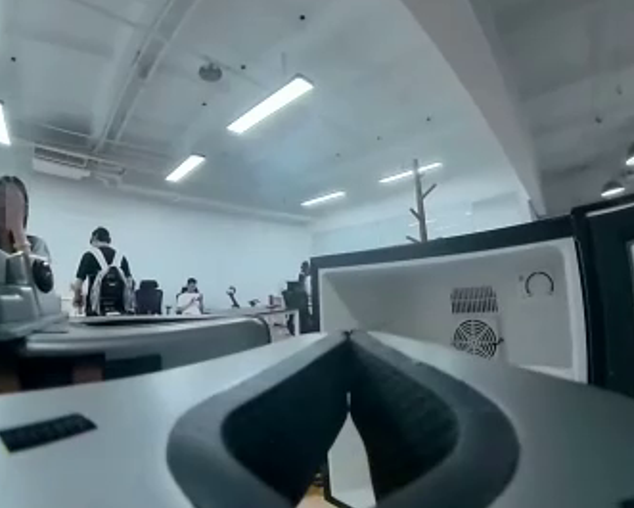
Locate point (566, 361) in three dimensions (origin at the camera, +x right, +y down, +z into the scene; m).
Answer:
(0.377, 0.188, 0.358)

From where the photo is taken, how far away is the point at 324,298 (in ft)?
1.625

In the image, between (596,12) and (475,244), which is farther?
(596,12)

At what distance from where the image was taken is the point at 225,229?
5618 mm

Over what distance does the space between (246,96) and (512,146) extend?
3.154 m

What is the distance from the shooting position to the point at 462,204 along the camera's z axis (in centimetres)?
479.1

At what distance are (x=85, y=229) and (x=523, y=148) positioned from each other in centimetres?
618.8

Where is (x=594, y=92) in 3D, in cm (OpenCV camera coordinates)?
(384.3, -205.3, 251.1)

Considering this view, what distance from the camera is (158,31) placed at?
1.956 metres

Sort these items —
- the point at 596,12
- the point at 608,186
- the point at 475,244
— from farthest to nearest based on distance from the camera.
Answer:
1. the point at 608,186
2. the point at 596,12
3. the point at 475,244

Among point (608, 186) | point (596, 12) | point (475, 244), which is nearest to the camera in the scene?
point (475, 244)

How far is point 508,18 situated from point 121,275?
4.835 metres

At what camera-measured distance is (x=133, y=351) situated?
97 millimetres

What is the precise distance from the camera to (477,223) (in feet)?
15.140

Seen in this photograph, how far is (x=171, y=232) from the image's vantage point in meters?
5.157

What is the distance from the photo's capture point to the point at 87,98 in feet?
9.248

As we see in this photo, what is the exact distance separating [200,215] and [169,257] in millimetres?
968

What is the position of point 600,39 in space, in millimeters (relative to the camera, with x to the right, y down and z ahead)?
(3126, -2219, 1713)

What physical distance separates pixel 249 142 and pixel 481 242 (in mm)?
4750

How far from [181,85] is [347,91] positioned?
2.107 metres

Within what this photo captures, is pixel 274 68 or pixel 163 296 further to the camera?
pixel 163 296

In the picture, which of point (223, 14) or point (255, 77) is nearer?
point (223, 14)

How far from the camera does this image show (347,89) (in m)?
3.268
